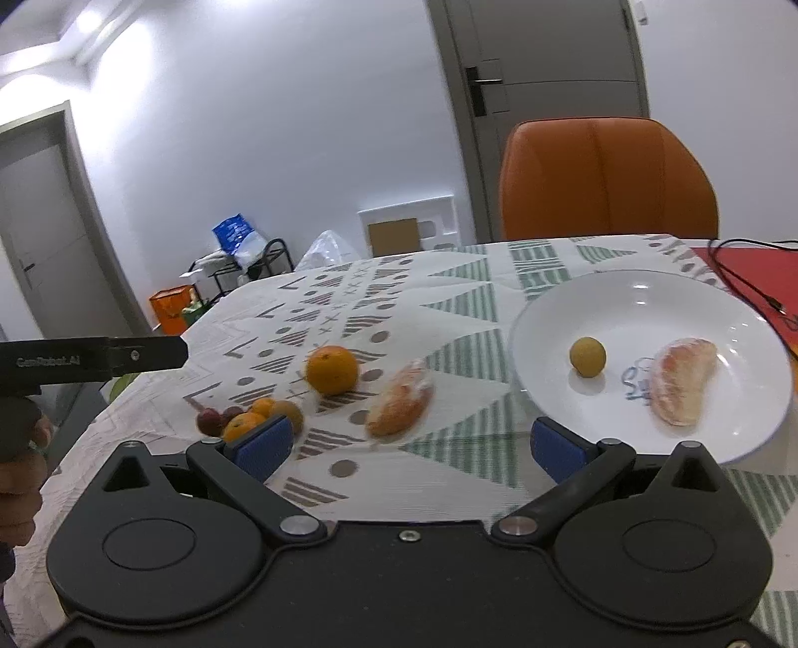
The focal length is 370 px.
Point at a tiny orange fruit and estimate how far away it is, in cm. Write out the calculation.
Pixel: (330, 370)
Opposite edges: (305, 370), (358, 370)
Size in the image = 358 - 305 = 53 px
True size ≈ 4.2 cm
Depth = focal length * true size / size in the image = 370 * 4.2 / 53 = 29.3 cm
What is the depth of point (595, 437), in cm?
19.0
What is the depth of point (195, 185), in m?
1.779
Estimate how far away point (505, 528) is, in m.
0.055
